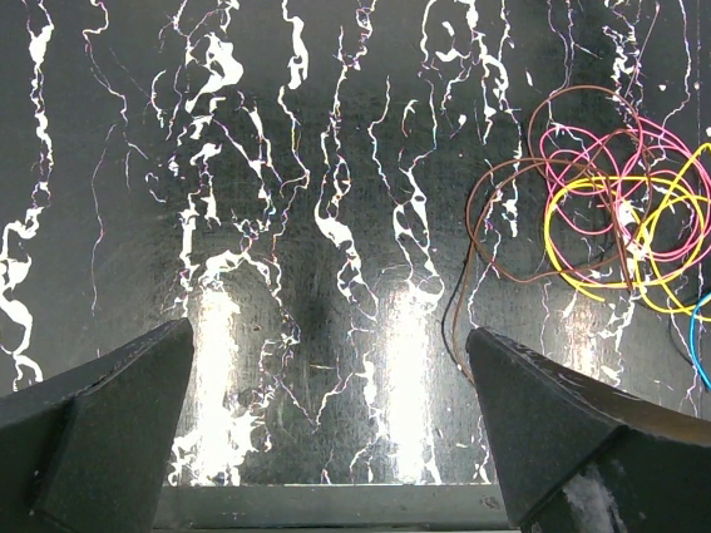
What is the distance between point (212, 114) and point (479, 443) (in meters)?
0.295

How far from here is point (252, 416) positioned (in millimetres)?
328

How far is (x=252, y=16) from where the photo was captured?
345mm

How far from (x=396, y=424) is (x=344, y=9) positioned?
29.6 centimetres

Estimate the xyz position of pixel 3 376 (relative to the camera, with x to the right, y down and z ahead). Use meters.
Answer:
(-0.235, 0.074, 0.315)

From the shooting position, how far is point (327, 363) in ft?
1.099

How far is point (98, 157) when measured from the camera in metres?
0.329

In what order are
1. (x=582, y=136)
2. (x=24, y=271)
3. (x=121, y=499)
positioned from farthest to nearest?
(x=582, y=136)
(x=24, y=271)
(x=121, y=499)

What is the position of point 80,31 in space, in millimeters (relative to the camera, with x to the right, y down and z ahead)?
(-191, -163, 333)

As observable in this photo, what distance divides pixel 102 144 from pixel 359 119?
179 millimetres

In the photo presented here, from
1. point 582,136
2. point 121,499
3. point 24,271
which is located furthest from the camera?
point 582,136

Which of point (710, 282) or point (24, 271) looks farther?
point (710, 282)

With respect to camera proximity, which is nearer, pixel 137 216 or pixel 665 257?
pixel 137 216

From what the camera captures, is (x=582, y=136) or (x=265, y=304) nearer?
(x=265, y=304)

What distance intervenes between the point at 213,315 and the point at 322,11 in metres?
0.228

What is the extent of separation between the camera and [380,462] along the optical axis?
0.334 metres

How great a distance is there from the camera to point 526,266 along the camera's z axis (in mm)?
352

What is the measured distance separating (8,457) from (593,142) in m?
0.389

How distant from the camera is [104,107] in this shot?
331 mm

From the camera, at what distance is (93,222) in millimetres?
326

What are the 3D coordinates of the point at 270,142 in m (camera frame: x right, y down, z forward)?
(-0.060, -0.086, 0.340)

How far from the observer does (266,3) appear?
346mm

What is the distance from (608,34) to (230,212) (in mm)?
308
